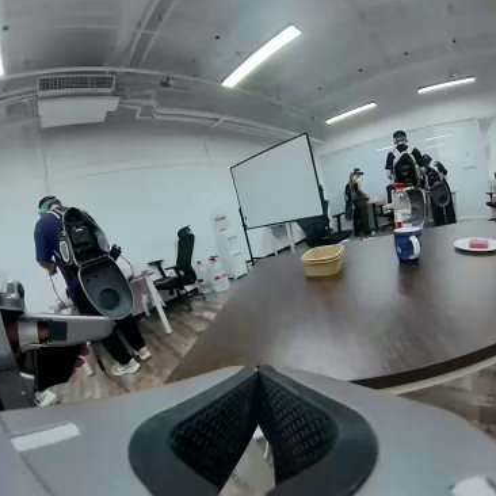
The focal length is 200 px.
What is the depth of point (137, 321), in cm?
266.5
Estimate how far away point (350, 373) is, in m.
0.236
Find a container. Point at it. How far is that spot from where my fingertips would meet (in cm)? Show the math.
Where the fingertips would meet: pixel (247, 355), depth ≈ 10.7 cm
Container: pixel (324, 262), depth ≈ 58.6 cm
Ahead = object depth - fingertip depth = 58.6 - 10.7 = 47.9 cm
Right of the fingertips ≈ 19.6 cm
Down from the fingertips ≈ -4.2 cm
Straight-line distance = √(ahead² + right² + down²) = √(47.9² + 19.6² + (-4.2)²) = 51.9 cm
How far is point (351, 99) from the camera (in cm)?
453.7
